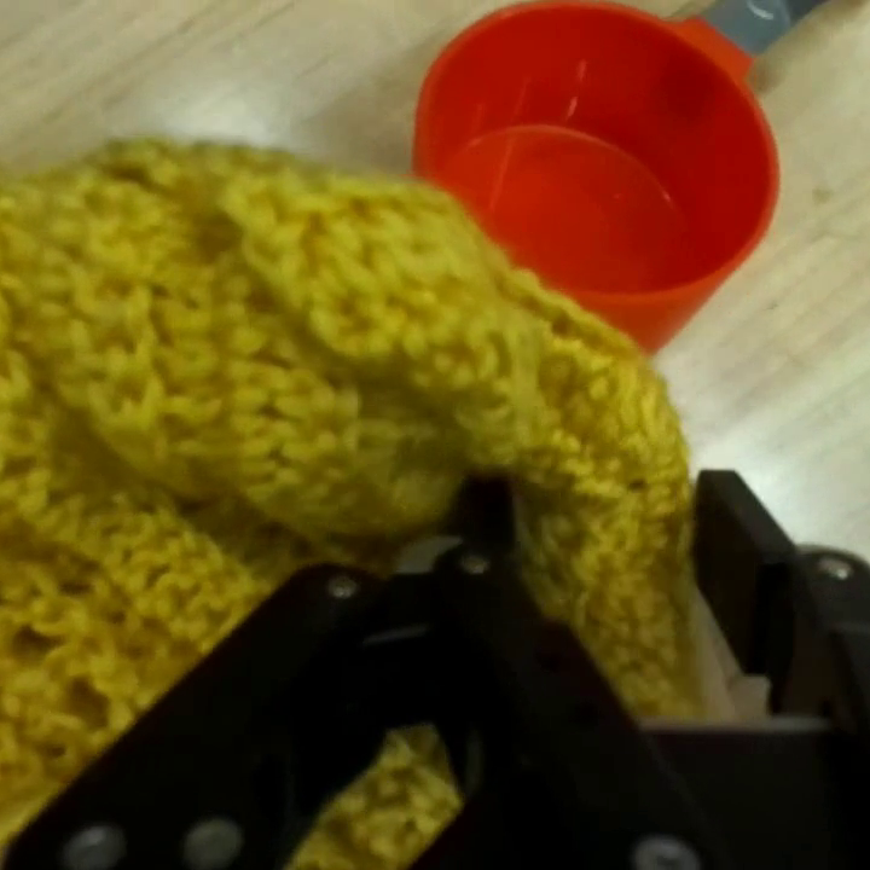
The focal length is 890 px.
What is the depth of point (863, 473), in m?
0.178
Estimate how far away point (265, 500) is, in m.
0.131
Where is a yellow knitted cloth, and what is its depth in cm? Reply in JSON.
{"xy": [34, 436], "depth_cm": 13.6}
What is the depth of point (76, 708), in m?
0.146
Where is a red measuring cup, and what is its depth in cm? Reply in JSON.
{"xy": [592, 134], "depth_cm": 18.8}
